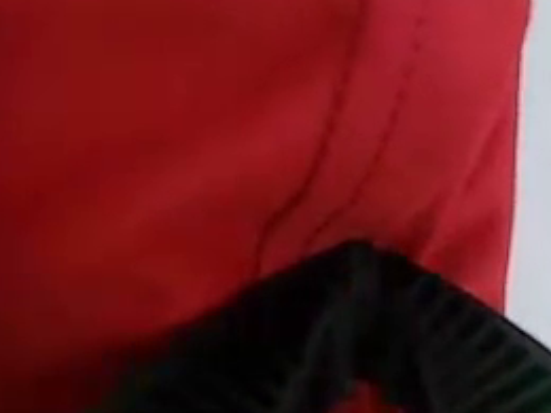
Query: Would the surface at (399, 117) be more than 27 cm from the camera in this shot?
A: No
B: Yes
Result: A: No
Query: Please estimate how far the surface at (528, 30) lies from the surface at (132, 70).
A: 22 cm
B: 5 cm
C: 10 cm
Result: B: 5 cm
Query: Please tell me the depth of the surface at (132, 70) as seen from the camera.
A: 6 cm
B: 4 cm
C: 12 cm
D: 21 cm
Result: C: 12 cm
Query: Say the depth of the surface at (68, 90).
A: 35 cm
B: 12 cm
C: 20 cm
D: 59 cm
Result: B: 12 cm
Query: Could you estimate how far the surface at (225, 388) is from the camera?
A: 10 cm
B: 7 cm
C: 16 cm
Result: A: 10 cm
